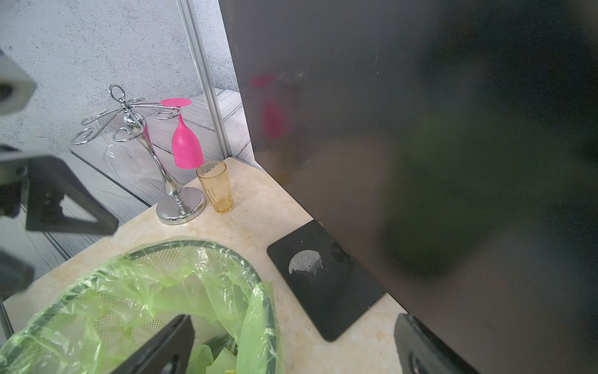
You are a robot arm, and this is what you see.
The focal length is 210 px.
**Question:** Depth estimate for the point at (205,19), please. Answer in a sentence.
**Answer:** It's roughly 58.6cm from the lens.

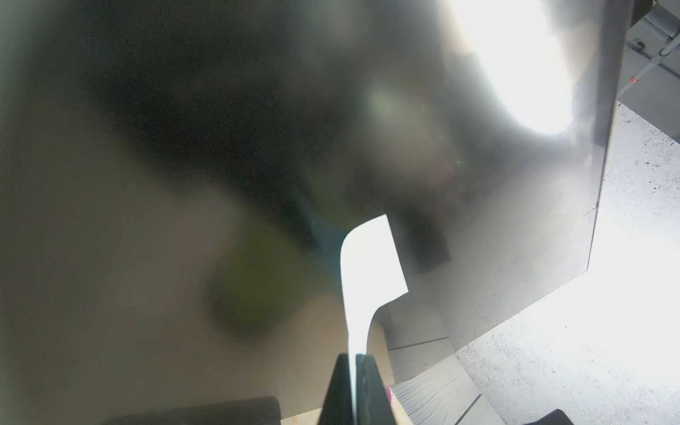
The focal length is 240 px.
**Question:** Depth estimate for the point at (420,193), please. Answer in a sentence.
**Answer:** It's roughly 8.9cm from the lens.

